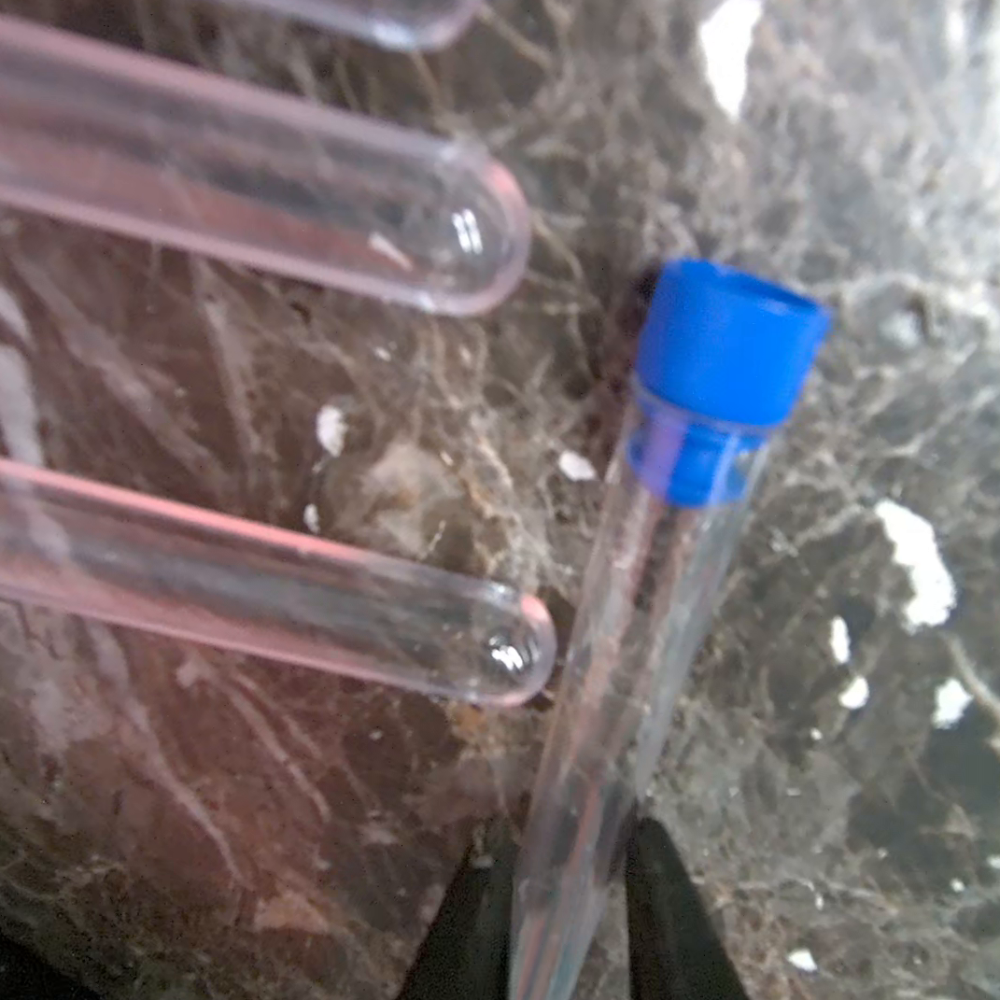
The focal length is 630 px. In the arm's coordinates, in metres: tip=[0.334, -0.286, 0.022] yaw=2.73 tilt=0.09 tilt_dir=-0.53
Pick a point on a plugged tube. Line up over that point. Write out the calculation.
Plugged tube: at (635, 627)
Where the gripper would land: (563, 834)
Offset right in the picture ≈ 0.010 m
Offset up in the picture ≈ 0.038 m
Picture right, in the arm's axes = (cos(yaw), sin(yaw)) = (cos(2.73), sin(2.73)) = (-0.916, 0.400)
Picture up, in the arm's axes = (-sin(yaw), cos(yaw)) = (-0.400, -0.916)
Move = offset right · picture right + offset up · picture up = 0.010 · (-0.916, 0.400) + 0.038 · (-0.400, -0.916) = (-0.024, -0.031) m
New position = tip + move = (0.334, -0.286) + (-0.024, -0.031) = (0.310, -0.317) m
Length of the move = √((-0.024)² + (-0.031)²) = 0.039 m
Lined up before the move (within 0.02 m)? 0.039 ≥ 0.02, so no
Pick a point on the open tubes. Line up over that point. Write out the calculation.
Open tubes: at (118, 156)
Where the gripper would land: (563, 834)
Offset right in the picture ≈ -0.044 m
Offset up in the picture ≈ 0.088 m
Picture right, in the arm's axes = (cos(yaw), sin(yaw)) = (cos(2.73), sin(2.73)) = (-0.916, 0.400)
Picture up, in the arm's axes = (-sin(yaw), cos(yaw)) = (-0.400, -0.916)
Move = offset right · picture right + offset up · picture up = -0.044 · (-0.916, 0.400) + 0.088 · (-0.400, -0.916) = (0.005, -0.098) m
New position = tip + move = (0.334, -0.286) + (0.005, -0.098) = (0.339, -0.384) m
Length of the move = √(0.005² + (-0.098)²) = 0.098 m
Lined up before the move (within 0.02 m)? 0.098 ≥ 0.02, so no
